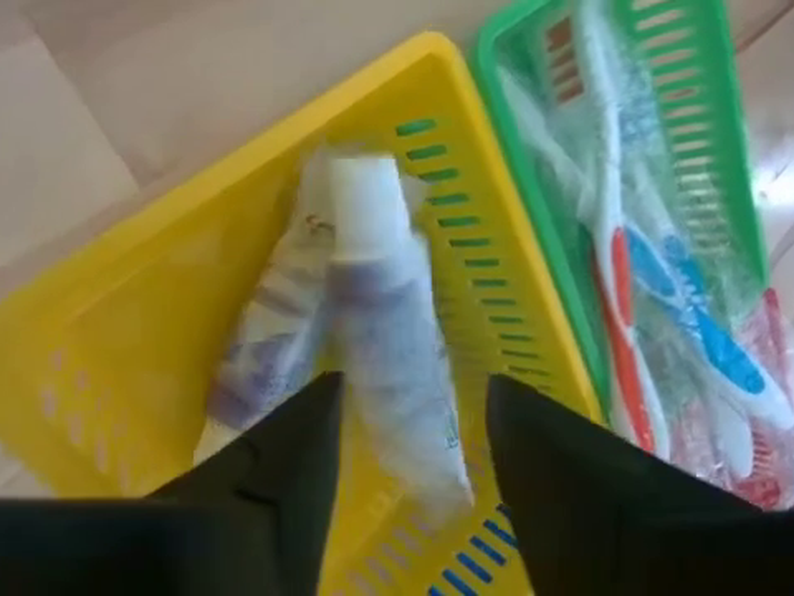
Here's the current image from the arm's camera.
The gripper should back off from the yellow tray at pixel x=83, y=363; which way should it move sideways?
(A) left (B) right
B

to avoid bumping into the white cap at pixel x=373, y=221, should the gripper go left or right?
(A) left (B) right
B

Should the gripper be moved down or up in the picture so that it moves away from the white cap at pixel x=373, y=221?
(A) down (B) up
A

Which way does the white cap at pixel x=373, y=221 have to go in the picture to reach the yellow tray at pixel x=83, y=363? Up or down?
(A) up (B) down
B

